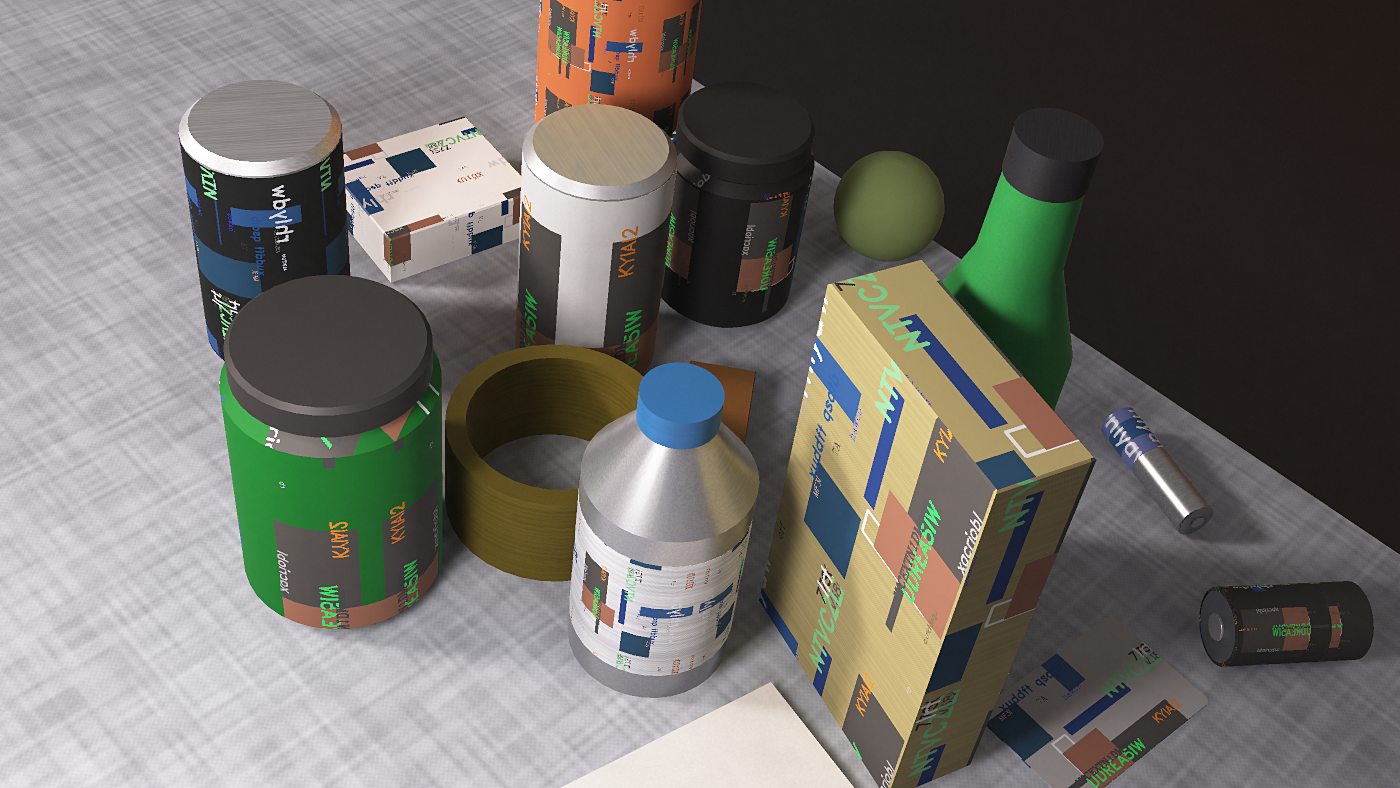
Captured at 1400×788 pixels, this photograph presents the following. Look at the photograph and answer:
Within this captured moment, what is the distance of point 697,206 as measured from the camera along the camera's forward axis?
2.430ft

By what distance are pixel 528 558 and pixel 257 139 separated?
20.5 cm

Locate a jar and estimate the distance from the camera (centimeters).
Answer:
(737, 203), 73.2 centimeters

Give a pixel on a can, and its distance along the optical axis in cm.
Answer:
(262, 193), 65.8 cm

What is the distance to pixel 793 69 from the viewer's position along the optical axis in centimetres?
209.3

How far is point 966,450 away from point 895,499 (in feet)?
0.17

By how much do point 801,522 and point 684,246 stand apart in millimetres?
191

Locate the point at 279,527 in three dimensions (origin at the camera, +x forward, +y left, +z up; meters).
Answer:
(0.597, 0.155, -0.049)

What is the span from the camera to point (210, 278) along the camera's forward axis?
701 mm

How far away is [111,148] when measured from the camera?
2.757 ft

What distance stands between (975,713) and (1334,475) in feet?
3.96

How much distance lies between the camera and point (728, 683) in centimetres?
64.4

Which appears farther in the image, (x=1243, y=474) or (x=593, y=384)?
(x=1243, y=474)

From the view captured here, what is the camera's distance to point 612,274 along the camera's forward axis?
69.5cm

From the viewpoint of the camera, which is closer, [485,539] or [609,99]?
[485,539]

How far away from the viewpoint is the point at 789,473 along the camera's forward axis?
0.62 meters

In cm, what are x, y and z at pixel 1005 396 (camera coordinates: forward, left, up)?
(52.1, -9.9, -0.1)

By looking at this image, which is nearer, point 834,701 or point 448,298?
point 834,701

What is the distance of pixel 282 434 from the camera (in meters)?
0.57
